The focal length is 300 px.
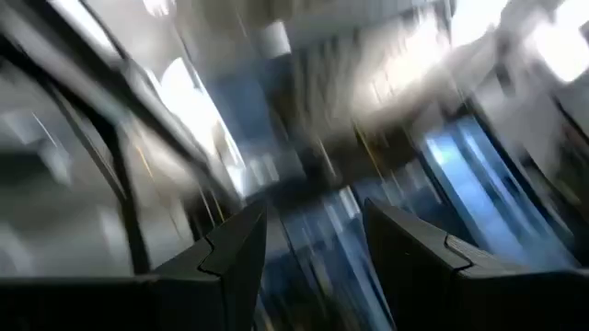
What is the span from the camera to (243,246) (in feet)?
0.24

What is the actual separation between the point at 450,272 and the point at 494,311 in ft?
0.04

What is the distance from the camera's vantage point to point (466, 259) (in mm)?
65

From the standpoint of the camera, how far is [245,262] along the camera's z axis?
0.245ft

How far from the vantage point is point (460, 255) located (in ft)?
0.22

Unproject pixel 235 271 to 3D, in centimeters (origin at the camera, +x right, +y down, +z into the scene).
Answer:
(-1.3, 2.4, 6.6)

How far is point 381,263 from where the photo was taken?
0.319ft

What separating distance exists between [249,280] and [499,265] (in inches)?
2.33

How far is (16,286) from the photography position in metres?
0.04

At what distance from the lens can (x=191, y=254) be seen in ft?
0.22

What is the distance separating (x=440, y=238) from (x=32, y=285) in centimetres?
7.9

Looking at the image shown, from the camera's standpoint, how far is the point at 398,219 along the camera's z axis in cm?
8.9

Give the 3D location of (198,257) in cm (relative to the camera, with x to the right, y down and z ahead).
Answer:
(-2.1, 2.1, 6.6)

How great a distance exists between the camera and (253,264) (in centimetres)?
8.4

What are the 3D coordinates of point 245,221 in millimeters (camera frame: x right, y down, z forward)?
(-14, 16, 87)
